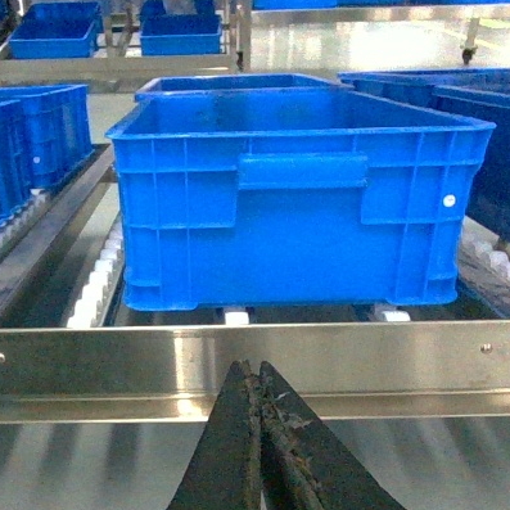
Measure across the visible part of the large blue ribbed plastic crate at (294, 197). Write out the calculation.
Physical span ≈ 29.4 cm
Endpoints: (121, 202), (468, 194)
Apparent span = √((468 − 121)² + (202 − 194)²) = 347 px
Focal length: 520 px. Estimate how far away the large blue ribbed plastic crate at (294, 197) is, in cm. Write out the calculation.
Distance from the camera = focal length × physical span ÷ apparent span = 520 × 29.4 ÷ 347 = 44.1 cm
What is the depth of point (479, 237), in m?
0.690
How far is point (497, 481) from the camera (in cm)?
71.8
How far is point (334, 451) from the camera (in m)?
0.074
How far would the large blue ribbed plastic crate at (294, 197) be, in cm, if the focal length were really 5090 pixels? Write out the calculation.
Distance from the camera = focal length × physical span ÷ apparent span = 5090 × 29.4 ÷ 347 = 431.3 cm
